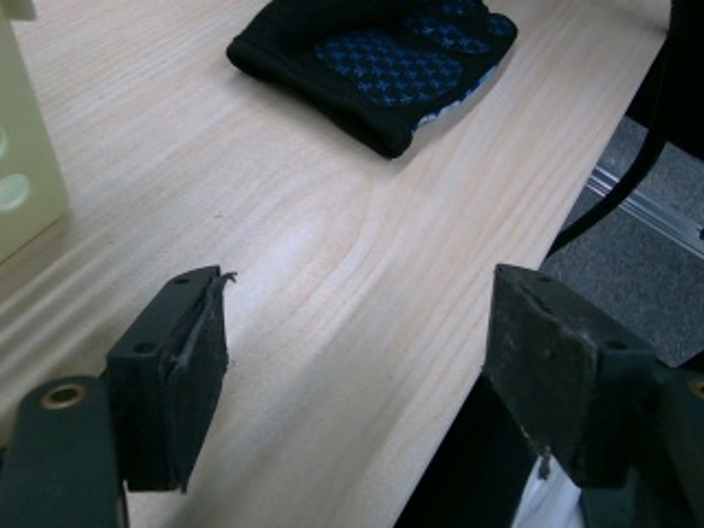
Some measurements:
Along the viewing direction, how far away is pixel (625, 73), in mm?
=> Pixel (625, 73) sits 223 millimetres from the camera.
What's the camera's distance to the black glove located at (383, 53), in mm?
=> The z-distance from the camera to the black glove located at (383, 53) is 173 millimetres.
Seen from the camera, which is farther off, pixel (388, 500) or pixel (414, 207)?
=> Between pixel (388, 500) and pixel (414, 207), the one lying at greater depth is pixel (414, 207).
